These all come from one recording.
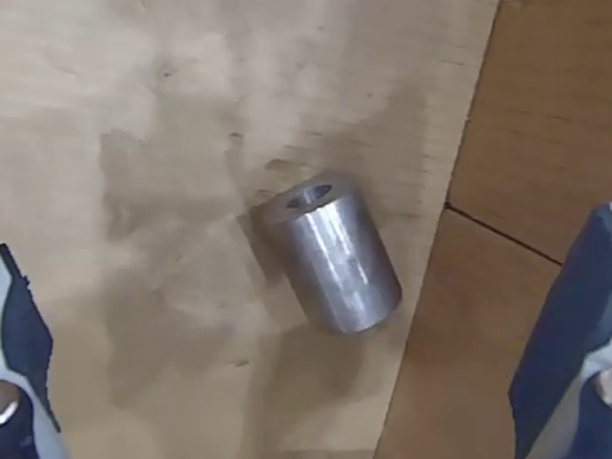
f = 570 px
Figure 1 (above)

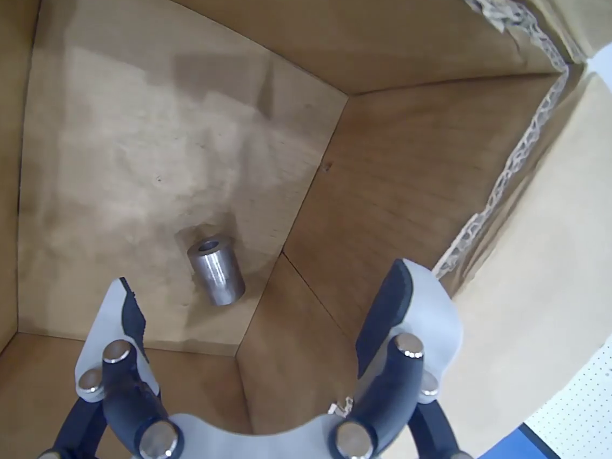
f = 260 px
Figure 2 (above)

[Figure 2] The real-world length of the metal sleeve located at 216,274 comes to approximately 5.9 cm.
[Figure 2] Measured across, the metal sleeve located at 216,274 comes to 3.4 cm.
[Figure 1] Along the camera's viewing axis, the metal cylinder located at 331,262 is 20.3 cm out.
